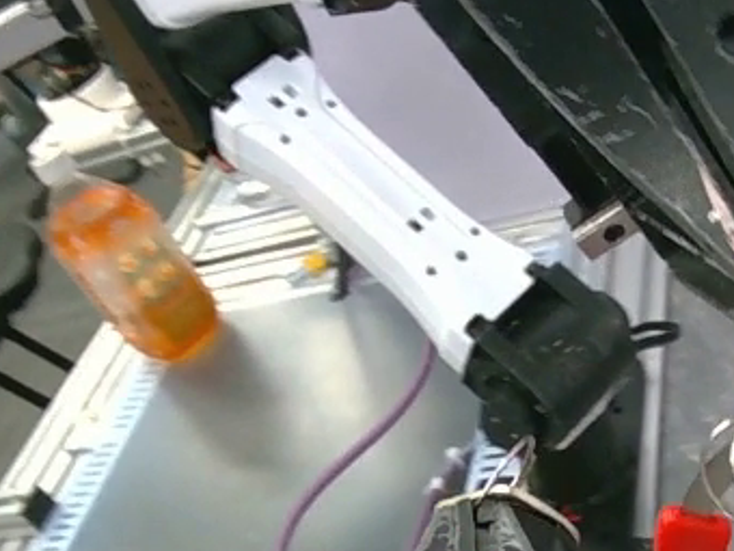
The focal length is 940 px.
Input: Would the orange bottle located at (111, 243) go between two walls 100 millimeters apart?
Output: Yes.
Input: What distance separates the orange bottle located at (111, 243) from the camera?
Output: 768 millimeters.
